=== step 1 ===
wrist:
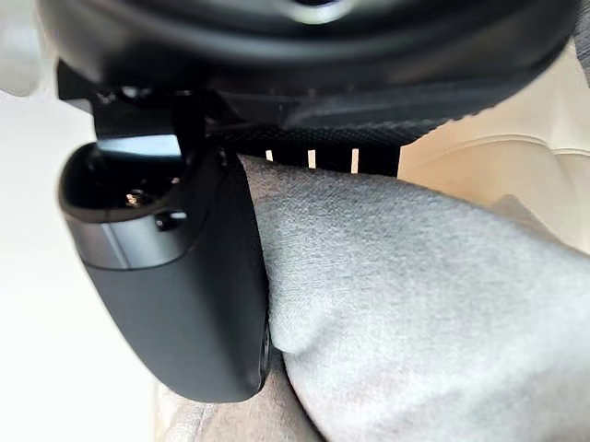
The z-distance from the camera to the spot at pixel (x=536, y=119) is 41 centimetres.
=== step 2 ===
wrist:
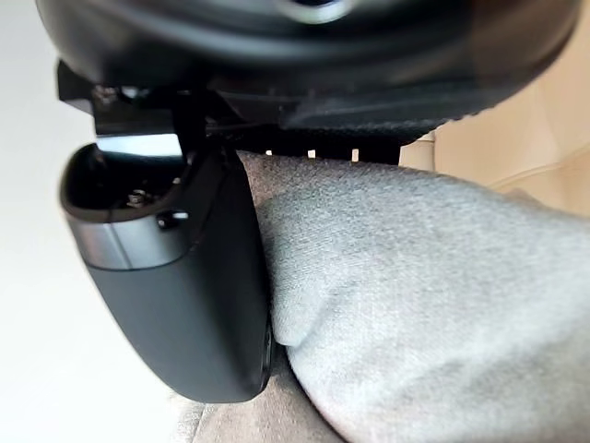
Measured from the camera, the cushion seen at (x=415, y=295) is 8 centimetres away.
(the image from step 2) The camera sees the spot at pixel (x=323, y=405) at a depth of 9 centimetres.
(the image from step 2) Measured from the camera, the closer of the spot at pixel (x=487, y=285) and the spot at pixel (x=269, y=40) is the spot at pixel (x=269, y=40).
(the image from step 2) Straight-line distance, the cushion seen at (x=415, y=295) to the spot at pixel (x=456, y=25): 6 centimetres.
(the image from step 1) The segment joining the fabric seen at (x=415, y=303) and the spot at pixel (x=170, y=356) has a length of 7 centimetres.
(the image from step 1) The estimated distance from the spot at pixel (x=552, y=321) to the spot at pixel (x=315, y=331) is 7 centimetres.
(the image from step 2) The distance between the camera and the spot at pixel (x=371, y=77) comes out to 4 centimetres.
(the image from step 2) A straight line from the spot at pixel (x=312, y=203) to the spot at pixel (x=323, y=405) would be 7 centimetres long.
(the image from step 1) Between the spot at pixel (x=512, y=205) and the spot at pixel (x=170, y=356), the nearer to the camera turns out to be the spot at pixel (x=170, y=356).
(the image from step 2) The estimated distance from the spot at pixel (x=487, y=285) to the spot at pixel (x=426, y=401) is 4 centimetres.
